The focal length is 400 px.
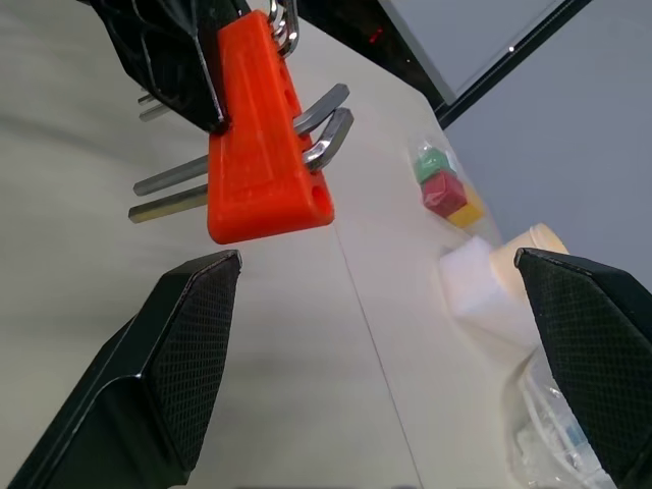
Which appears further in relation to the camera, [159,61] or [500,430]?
[500,430]

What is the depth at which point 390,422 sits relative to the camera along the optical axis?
0.970ft

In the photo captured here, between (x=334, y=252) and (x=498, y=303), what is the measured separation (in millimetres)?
196

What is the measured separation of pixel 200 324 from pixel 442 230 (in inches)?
19.64

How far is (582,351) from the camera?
0.252 ft

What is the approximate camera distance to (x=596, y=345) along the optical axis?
72 mm

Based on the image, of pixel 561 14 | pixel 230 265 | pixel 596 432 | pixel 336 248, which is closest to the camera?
pixel 596 432

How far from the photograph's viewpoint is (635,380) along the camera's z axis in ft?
0.206

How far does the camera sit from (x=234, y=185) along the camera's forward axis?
0.096 meters

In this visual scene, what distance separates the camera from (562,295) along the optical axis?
83 millimetres

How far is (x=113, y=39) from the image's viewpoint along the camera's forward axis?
0.103m

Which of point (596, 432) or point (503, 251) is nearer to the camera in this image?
point (596, 432)

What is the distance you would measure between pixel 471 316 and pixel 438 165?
0.219 m

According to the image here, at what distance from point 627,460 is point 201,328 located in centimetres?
7.6

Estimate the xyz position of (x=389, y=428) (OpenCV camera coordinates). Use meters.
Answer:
(0.049, 0.135, 0.292)

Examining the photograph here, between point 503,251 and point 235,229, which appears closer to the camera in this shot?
point 235,229

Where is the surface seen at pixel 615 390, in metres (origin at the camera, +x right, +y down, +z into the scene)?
(0.050, 0.025, 0.067)

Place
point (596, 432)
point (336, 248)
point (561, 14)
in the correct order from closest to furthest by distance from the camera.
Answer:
1. point (596, 432)
2. point (336, 248)
3. point (561, 14)

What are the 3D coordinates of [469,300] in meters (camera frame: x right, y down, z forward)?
(0.158, 0.061, 0.429)

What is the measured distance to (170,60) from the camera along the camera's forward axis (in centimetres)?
10.0

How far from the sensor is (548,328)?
0.091 metres

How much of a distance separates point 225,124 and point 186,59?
0.059 feet
